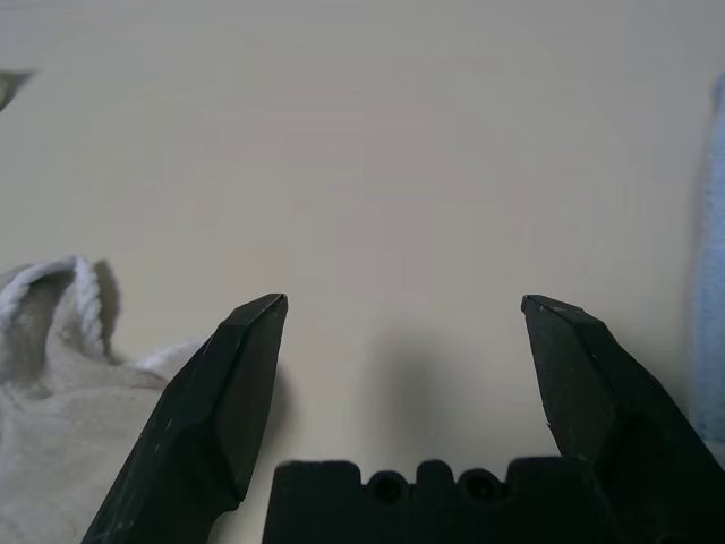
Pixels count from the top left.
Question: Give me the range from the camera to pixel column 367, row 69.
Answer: Around 26.5 cm

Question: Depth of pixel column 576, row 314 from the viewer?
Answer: Around 10.2 cm

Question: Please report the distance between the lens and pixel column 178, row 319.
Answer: Around 20.9 cm

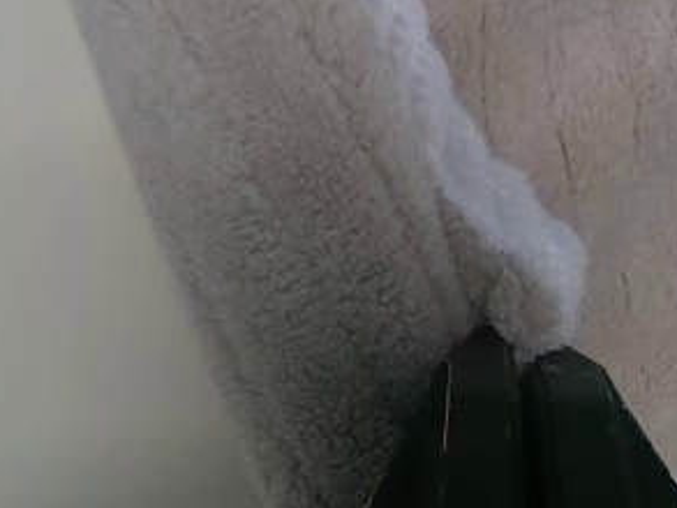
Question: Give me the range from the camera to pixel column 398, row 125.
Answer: Around 13.6 cm

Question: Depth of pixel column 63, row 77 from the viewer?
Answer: Around 14.2 cm

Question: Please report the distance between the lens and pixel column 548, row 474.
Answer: Around 9.2 cm

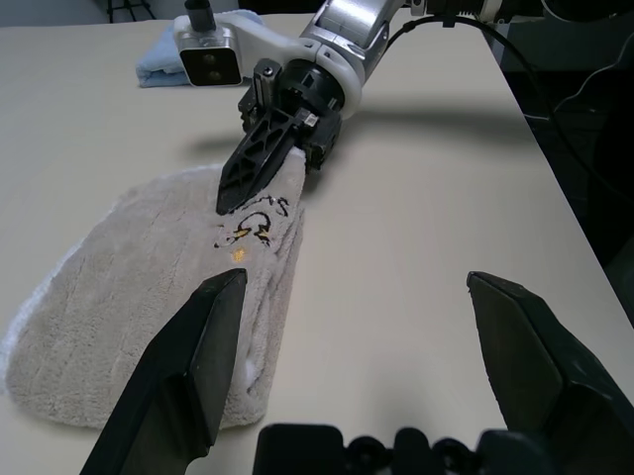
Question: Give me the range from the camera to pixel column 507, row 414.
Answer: Around 9.1 cm

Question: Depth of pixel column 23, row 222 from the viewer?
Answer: Around 28.8 cm

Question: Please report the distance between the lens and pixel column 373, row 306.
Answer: Around 21.5 cm

